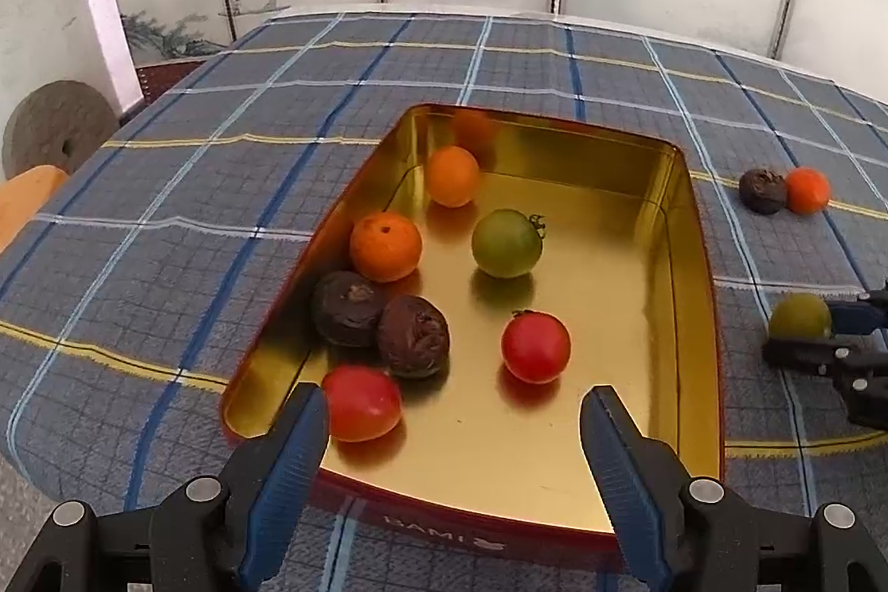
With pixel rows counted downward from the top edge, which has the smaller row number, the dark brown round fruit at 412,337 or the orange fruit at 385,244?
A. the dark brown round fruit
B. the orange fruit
B
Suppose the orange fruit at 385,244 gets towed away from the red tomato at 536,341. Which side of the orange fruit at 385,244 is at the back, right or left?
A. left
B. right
B
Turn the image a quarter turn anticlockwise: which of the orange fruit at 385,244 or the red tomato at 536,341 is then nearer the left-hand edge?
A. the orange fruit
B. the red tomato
A
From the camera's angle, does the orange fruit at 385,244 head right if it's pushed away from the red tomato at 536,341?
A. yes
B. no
B
